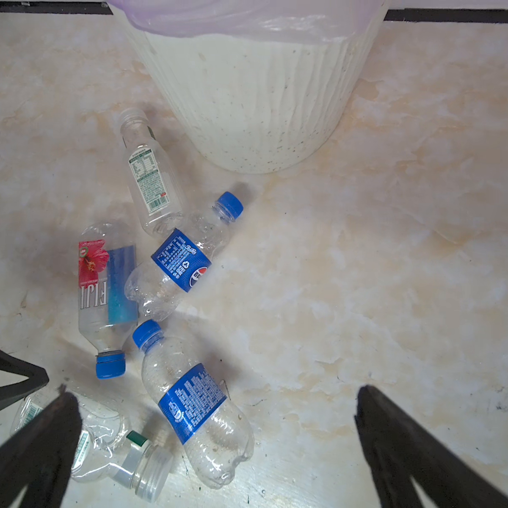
Suppose the red-and-blue label at pixel (103, 285) is slid to the left in the camera's view while the gripper stays still. Relative to the gripper, is the red-and-blue label at pixel (103, 285) moving toward it or away from it?

away from it

Pulling a blind down over this picture from the top, which disappears first: the red-and-blue label at pixel (103, 285) or the white-and-green label at pixel (153, 185)?

the white-and-green label

